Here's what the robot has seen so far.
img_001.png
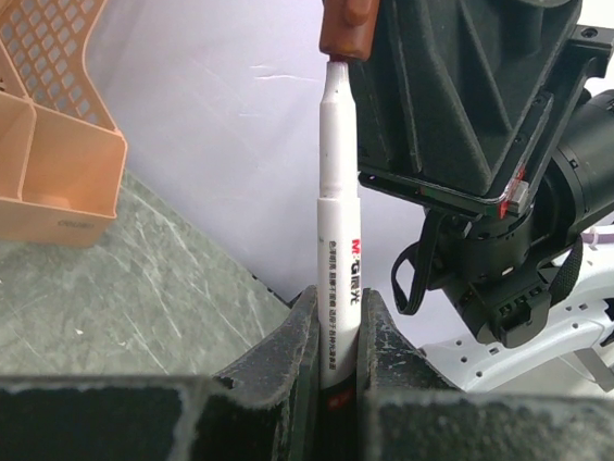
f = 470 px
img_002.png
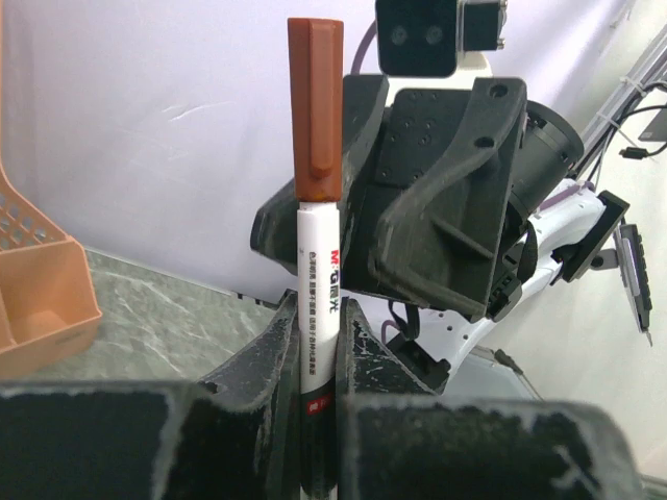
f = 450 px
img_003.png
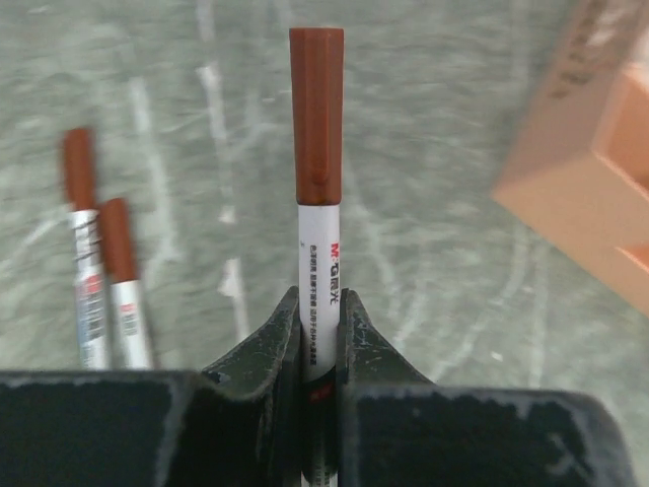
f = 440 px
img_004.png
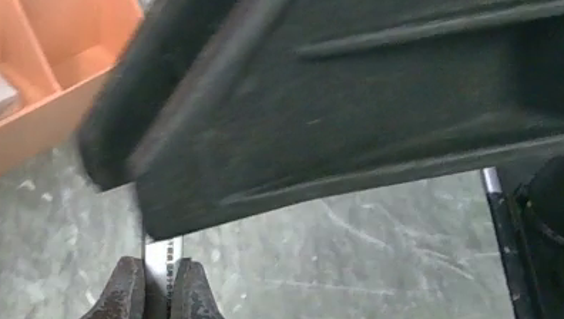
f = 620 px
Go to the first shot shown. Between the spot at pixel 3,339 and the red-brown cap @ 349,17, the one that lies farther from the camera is the spot at pixel 3,339.
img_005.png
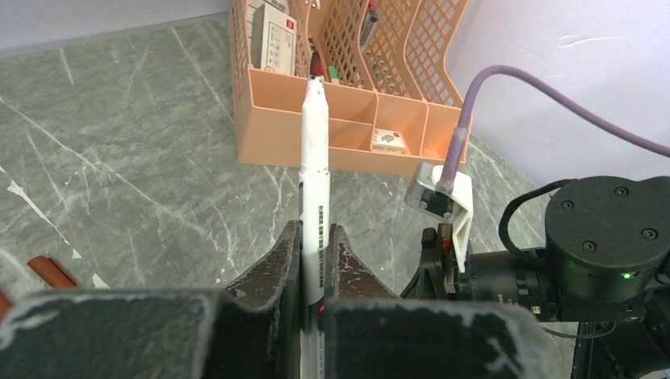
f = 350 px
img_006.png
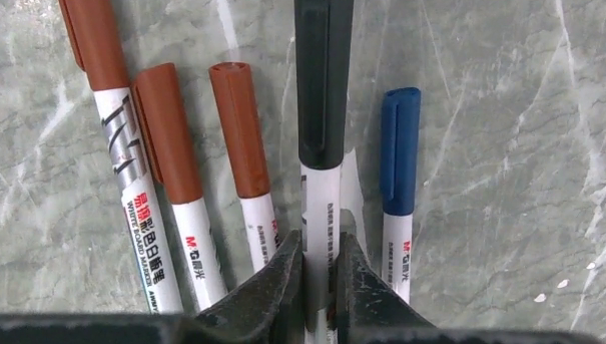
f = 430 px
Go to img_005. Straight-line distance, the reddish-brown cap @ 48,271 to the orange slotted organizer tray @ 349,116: 0.35m.
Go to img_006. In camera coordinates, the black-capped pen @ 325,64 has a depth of 0.09m.
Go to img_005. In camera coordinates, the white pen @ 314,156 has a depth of 0.10m.
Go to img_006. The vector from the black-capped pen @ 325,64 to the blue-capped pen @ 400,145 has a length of 0.05m.
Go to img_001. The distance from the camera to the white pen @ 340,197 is 0.10m.
